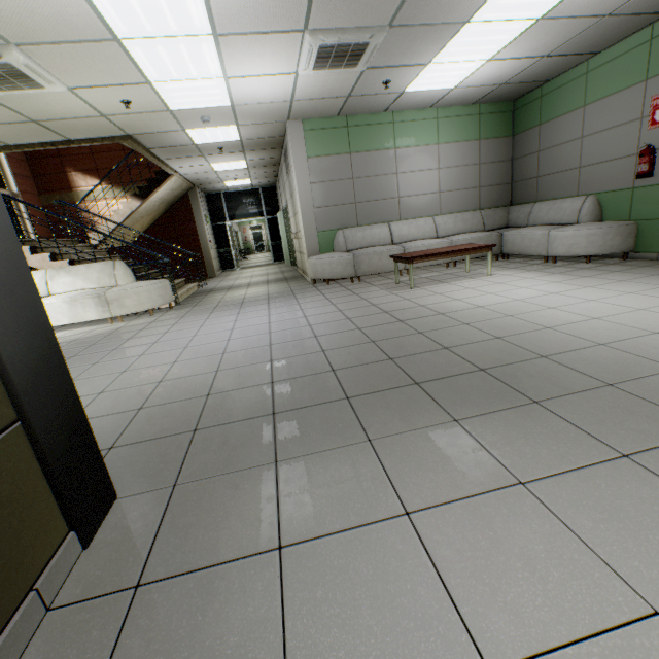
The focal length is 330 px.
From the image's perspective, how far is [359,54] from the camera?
4293 millimetres

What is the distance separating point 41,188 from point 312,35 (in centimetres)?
1201

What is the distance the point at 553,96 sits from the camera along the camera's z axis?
6.37 meters

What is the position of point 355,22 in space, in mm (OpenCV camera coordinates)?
(296, -3462, 3711)

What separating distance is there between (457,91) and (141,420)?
24.5 ft

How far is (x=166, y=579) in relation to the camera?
116 centimetres

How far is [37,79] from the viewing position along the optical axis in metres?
3.88

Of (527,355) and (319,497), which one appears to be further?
(527,355)

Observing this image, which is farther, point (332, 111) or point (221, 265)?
point (221, 265)

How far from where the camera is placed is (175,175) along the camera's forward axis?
9539 mm

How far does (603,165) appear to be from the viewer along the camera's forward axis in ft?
18.6

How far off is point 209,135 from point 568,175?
23.5 feet

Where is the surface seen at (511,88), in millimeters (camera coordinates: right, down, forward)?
(3555, -4723, 6445)

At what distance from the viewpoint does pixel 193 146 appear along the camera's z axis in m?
7.39

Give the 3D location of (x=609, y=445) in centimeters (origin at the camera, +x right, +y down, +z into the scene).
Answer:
(127, 53, 150)

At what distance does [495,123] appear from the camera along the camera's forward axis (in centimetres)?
735

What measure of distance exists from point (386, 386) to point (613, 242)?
5483 mm

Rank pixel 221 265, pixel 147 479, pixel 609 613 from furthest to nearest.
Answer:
pixel 221 265 > pixel 147 479 > pixel 609 613

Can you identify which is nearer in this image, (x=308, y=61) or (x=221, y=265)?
(x=308, y=61)

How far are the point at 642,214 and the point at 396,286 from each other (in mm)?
3970

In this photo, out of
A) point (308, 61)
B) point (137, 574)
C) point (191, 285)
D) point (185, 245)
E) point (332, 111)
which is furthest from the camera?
point (185, 245)

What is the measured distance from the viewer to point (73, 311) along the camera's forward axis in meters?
5.77

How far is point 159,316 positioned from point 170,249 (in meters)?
7.28
